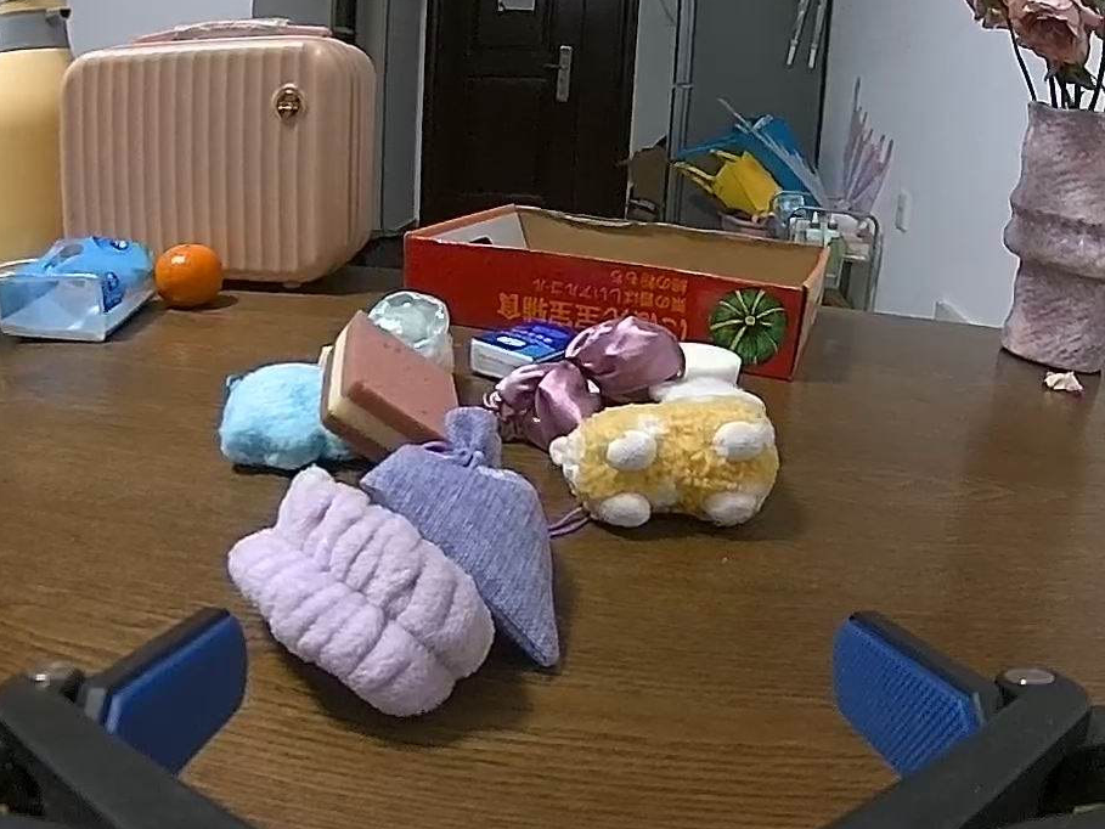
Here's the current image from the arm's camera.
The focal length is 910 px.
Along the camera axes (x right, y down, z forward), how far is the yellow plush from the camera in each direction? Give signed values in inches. (2.8, 0.9, 16.5)
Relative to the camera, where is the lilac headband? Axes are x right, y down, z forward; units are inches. (1.5, -0.9, 19.6)
